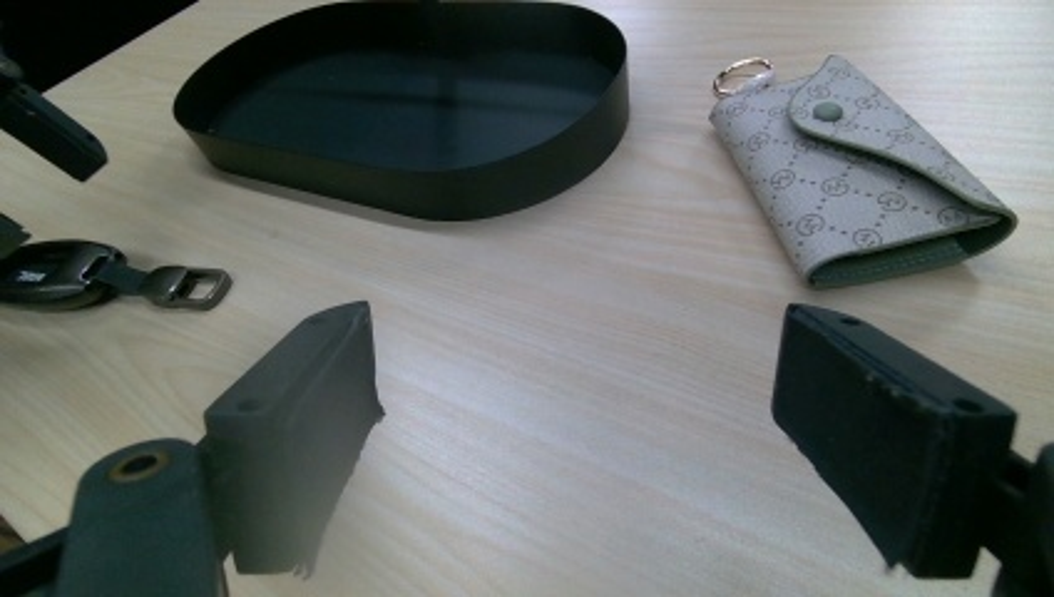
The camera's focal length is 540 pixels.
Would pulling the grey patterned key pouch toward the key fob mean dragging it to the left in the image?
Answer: yes
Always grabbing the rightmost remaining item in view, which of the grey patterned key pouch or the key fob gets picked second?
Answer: the key fob
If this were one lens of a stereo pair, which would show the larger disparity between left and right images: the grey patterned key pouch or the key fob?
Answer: the grey patterned key pouch
